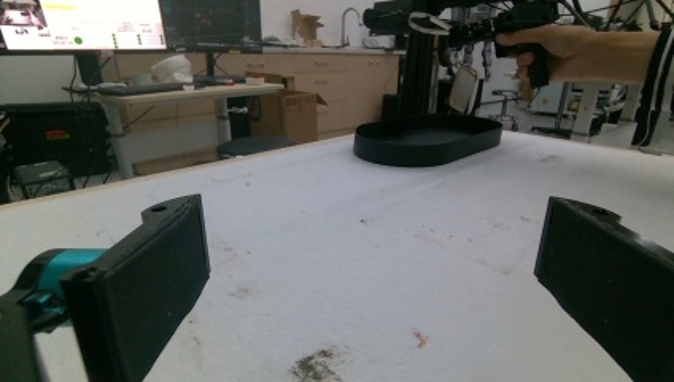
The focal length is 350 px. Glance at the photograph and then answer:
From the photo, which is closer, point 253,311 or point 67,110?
point 253,311

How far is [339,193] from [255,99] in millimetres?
2222

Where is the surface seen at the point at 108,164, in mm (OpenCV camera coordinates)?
(-1474, -170, 2211)

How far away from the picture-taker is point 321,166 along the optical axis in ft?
1.491

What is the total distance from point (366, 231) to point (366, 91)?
3129mm

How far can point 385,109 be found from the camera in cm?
336.9

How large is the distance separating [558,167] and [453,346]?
1.252 ft

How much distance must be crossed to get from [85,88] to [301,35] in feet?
6.258

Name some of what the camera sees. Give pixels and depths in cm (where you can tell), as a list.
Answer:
- tray (429,139)
- tag (463,88): 49.9 cm

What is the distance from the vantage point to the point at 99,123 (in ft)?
6.941

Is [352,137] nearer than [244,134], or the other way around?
[352,137]

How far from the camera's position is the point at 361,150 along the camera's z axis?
478mm

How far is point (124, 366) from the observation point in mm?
55

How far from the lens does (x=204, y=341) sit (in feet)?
0.576

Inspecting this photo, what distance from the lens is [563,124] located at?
10.853ft

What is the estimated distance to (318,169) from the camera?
0.440 m

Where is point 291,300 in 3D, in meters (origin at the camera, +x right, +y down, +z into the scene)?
(-0.027, 0.065, 0.205)

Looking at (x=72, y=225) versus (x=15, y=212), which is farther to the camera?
(x=15, y=212)
